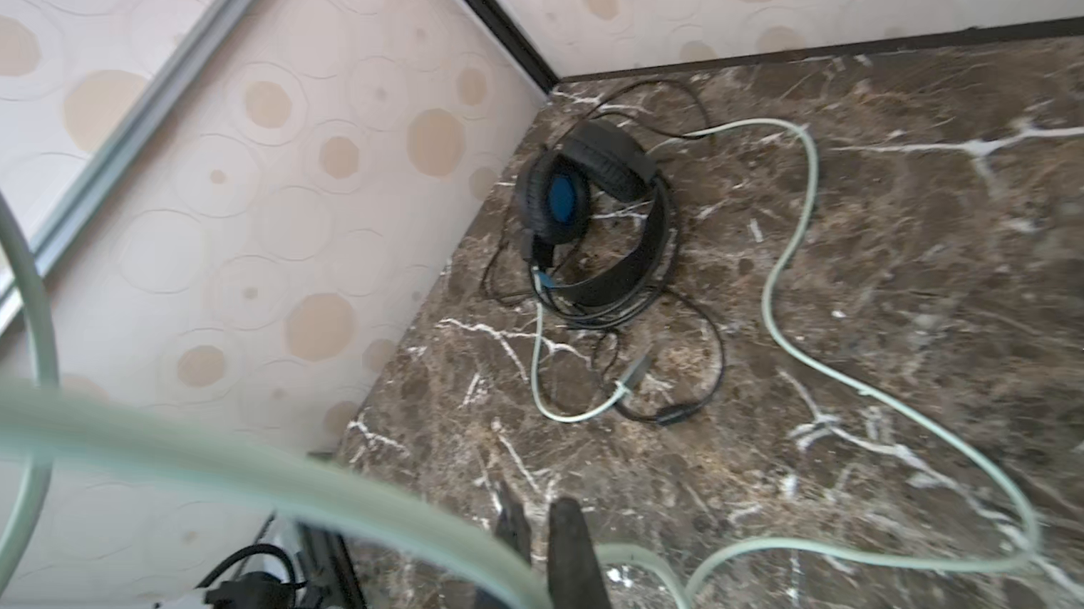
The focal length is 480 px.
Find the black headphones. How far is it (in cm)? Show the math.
Position in the image: (596, 155)
Edge pixels: (534, 272), (663, 177)
Size in the image = √((663 − 534)² + (272 − 177)²) = 160 px
True size ≈ 17.6 cm
Depth = focal length × true size / size in the image = 480 × 17.6 / 160 = 52.8 cm
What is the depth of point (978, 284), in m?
0.308
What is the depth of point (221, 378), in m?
0.689
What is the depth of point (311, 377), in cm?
76.3
